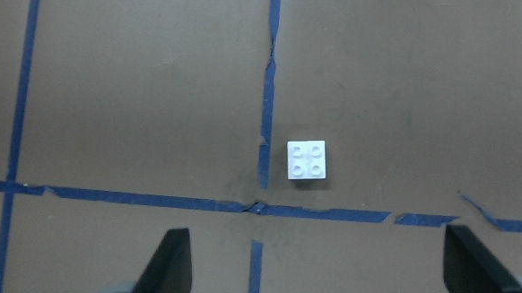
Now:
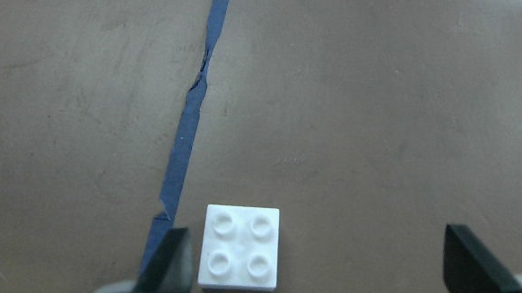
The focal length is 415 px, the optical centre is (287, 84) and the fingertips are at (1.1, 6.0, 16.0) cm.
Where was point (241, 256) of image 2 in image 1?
[307, 165]
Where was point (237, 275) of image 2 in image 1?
[306, 174]
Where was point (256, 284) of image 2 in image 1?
[315, 177]
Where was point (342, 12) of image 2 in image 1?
out of view
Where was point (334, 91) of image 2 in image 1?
[354, 60]
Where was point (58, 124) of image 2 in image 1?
[198, 99]
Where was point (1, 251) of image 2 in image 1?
[188, 167]
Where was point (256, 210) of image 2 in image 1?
[312, 142]
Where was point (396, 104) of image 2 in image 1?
[393, 64]
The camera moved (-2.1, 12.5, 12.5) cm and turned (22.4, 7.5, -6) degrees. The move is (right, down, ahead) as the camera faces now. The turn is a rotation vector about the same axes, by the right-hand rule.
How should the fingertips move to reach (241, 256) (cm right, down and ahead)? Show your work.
Same point in image 1: (307, 165)
Lens distortion: small
Corrected for the turn = (307, 165) rotated by (-22.4, -7.5, 6) degrees = (231, 358)
Disparity in y = 358 - 256 = 102 px
Pixels from centre = 358 - 84 = 274 px
Depth = (focal length × move down - pixels from centre × move ahead) / disparity = (415 × 12.5 - 274 × 12.5) / 102 = (5187.5 - 3425) / 102 = 1762.5 / 102 = 17.3 cm
Right of the camera = (x - centre x) × depth / focal length = (241 - 287) × 17.3 / 415 = -1.9 cm
Down from the camera = (y - centre y) × depth / focal length = (256 - 84) × 17.3 / 415 = 7.2 cm
From the fingertips = (right, down, depth) - fingertips = (-1.9, 7.2, 17.3) - (1.1, 6.0, 16.0) = (-3.0, 1.2, 1.3) cm
Between the fingers? maybe
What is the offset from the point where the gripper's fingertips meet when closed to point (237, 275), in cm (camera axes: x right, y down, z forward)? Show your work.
Same point in image 1: (306, 174)
Lens distortion: small
Corrected for the turn = (306, 174) rotated by (-22.4, -7.5, 6) degrees = (228, 370)
Disparity in y = 370 - 275 = 95 px
Pixels from centre = 370 - 84 = 286 px
Depth = (focal length × move down - pixels from centre × move ahead) / disparity = (415 × 12.5 - 286 × 12.5) / 95 = (5187.5 - 3575) / 95 = 1612.5 / 95 = 17.0 cm
Right of the camera = (x - centre x) × depth / focal length = (237 - 287) × 17.0 / 415 = -2.0 cm
Down from the camera = (y - centre y) × depth / focal length = (275 - 84) × 17.0 / 415 = 7.8 cm
From the fingertips = (right, down, depth) - fingertips = (-2.0, 7.8, 17.0) - (1.1, 6.0, 16.0) = (-3.1, 1.8, 1.0) cm
Between the fingers? no
